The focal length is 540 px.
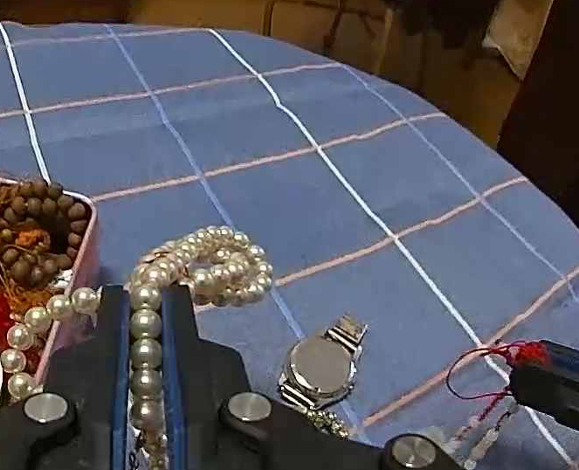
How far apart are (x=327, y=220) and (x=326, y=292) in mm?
55

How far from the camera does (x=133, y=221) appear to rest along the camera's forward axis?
0.288 meters

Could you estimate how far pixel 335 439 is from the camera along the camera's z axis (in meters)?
0.083

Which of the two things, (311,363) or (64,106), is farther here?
(64,106)

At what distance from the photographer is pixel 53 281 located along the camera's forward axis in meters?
0.229

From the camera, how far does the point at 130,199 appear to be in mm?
299

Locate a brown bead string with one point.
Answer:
(28,224)

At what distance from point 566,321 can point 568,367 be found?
0.453ft

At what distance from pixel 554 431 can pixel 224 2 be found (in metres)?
2.077

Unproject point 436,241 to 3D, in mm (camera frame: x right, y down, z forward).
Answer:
(95, 6, 337)

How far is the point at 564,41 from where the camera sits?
112.3cm

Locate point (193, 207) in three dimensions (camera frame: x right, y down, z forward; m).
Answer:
(-0.055, -0.016, 0.308)

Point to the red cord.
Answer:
(494, 358)

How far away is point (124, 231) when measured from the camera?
0.283 metres

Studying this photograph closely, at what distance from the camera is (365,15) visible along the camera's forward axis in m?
1.529

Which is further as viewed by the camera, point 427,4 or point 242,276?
point 427,4

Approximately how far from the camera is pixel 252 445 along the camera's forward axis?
7.8 centimetres

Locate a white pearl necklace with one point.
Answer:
[204, 258]

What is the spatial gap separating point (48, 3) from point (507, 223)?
1.664 metres

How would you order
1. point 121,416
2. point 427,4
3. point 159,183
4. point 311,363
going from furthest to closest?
1. point 427,4
2. point 159,183
3. point 311,363
4. point 121,416
